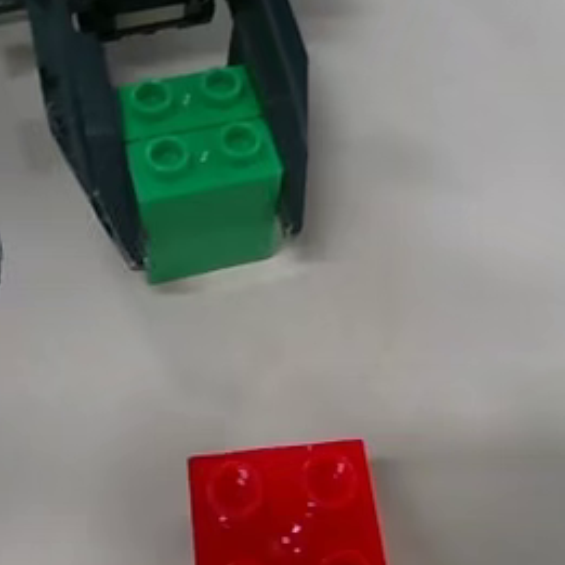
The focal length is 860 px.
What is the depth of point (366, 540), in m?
0.134
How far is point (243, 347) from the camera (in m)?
0.191
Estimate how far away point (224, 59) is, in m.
0.239
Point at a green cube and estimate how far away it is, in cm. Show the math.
Location: (208, 185)
Opposite edges: (140, 212), (279, 186)
Span in pixels = √((279 − 140)² + (212 − 186)²) = 141 px
Real span ≈ 2.9 cm
Depth = focal length × real span / span in pixels = 860 × 2.9 / 141 = 17.7 cm
